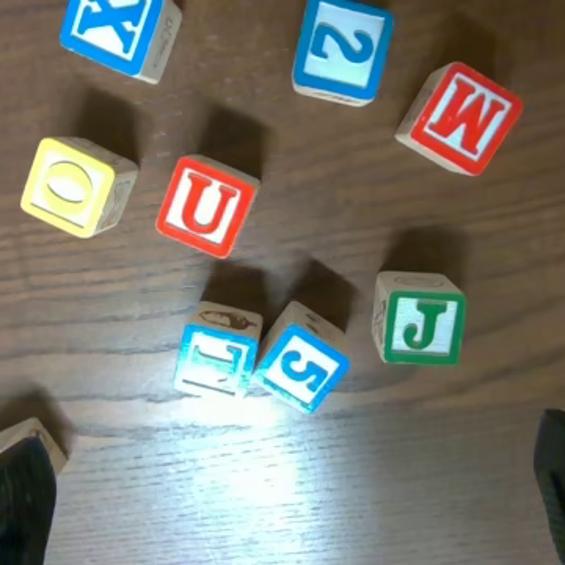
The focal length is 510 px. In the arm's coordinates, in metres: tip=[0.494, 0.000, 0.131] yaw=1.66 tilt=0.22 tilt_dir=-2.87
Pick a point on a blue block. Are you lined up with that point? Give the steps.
Blue block: at (302, 368)
Going straight down, the gripper lands at: (291, 292)
Gap right in the picture ≈ 0.005 m
Gap up in the picture ≈ -0.024 m
Picture right, in the arm's axes = (cos(yaw), sin(yaw)) = (cos(1.66), sin(1.66)) = (-0.089, 0.996)
Picture up, in the arm's axes = (-sin(yaw), cos(yaw)) = (-0.996, -0.089)
Move = gap right × picture right + gap up × picture up = 0.005 × (-0.089, 0.996) + (-0.024) × (-0.996, -0.089) = (0.023, 0.007) m
Goal = tip + move = (0.494, 0.000) + (0.023, 0.007) = (0.517, 0.007) m
Length of the move = √(0.023² + 0.007²) = 0.024 m
Lined up (within 0.02 m)? 0.024 ≥ 0.02, so no
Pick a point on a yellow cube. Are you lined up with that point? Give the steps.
Yellow cube: at (82, 179)
Going straight down, the gripper lands at: (291, 292)
Gap right in the picture ≈ -0.078 m
Gap up in the picture ≈ 0.050 m
Picture right, in the arm's axes = (cos(yaw), sin(yaw)) = (cos(1.66), sin(1.66)) = (-0.089, 0.996)
Picture up, in the arm's axes = (-sin(yaw), cos(yaw)) = (-0.996, -0.089)
Move = gap right × picture right + gap up × picture up = -0.078 × (-0.089, 0.996) + 0.050 × (-0.996, -0.089) = (-0.043, -0.082) m
Goal = tip + move = (0.494, 0.000) + (-0.043, -0.082) = (0.451, -0.082) m
Length of the move = √((-0.043)² + (-0.082)²) = 0.093 m
Lined up (within 0.02 m)? 0.093 ≥ 0.02, so no
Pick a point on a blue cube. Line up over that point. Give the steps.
Blue cube: at (123, 36)
Going straight down, the gripper lands at: (291, 292)
Gap right in the picture ≈ -0.059 m
Gap up in the picture ≈ 0.099 m
Picture right, in the arm's axes = (cos(yaw), sin(yaw)) = (cos(1.66), sin(1.66)) = (-0.089, 0.996)
Picture up, in the arm's axes = (-sin(yaw), cos(yaw)) = (-0.996, -0.089)
Move = gap right × picture right + gap up × picture up = -0.059 × (-0.089, 0.996) + 0.099 × (-0.996, -0.089) = (-0.093, -0.068) m
Goal = tip + move = (0.494, 0.000) + (-0.093, -0.068) = (0.401, -0.068) m
Length of the move = √((-0.093)² + (-0.068)²) = 0.115 m
Lined up to begin with (within 0.02 m)? 0.115 ≥ 0.02, so no
